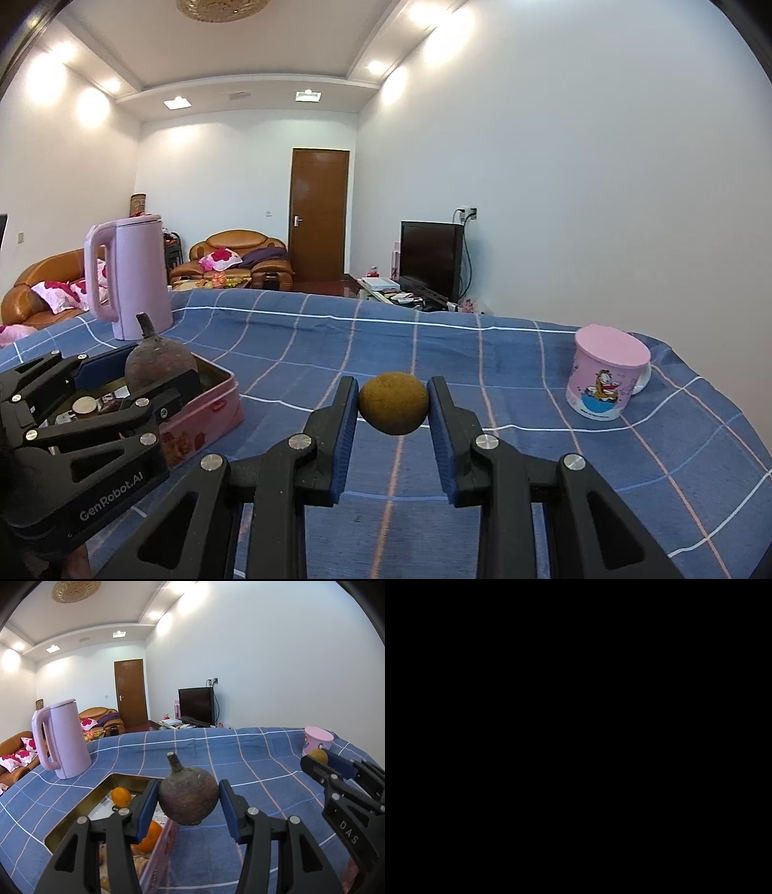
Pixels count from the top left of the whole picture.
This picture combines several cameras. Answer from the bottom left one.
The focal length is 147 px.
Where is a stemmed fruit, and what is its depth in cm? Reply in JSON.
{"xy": [188, 798], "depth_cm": 9.5}
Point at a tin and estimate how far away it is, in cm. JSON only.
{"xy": [79, 812], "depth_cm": 16.6}
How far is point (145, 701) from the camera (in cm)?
416.5
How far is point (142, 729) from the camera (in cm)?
401.2
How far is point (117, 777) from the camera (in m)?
0.26
